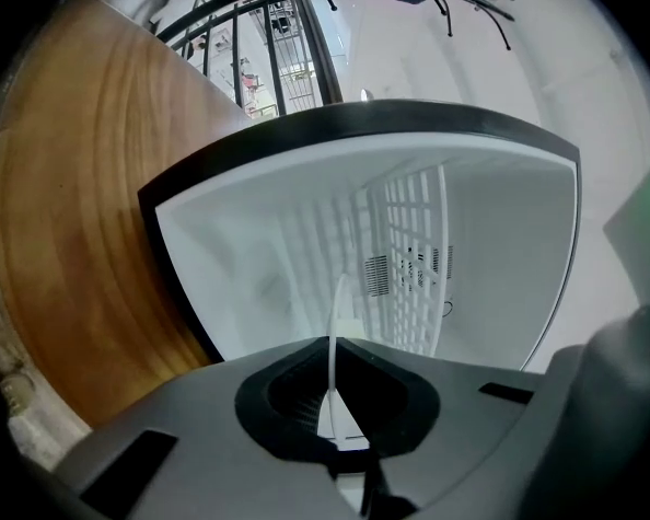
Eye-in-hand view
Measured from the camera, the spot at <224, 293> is 18.4cm away.
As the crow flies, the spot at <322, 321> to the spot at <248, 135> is 38.7cm.
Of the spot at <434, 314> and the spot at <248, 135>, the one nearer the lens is the spot at <248, 135>.
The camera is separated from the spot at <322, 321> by 39.4cm.
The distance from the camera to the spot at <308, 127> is 8.5cm.
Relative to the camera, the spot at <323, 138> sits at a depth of 8.7cm.
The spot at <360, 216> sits 30.6cm from the camera.
